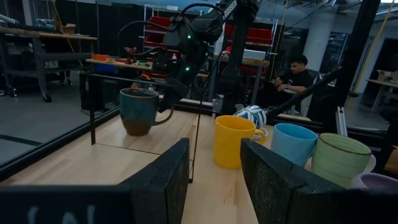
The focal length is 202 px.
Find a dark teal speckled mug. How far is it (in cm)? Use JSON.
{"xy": [138, 110], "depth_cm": 49.2}
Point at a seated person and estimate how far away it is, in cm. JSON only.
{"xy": [299, 77], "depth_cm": 259.8}
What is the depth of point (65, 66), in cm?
391.8
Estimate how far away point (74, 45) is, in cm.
391.5
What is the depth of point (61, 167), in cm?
36.3
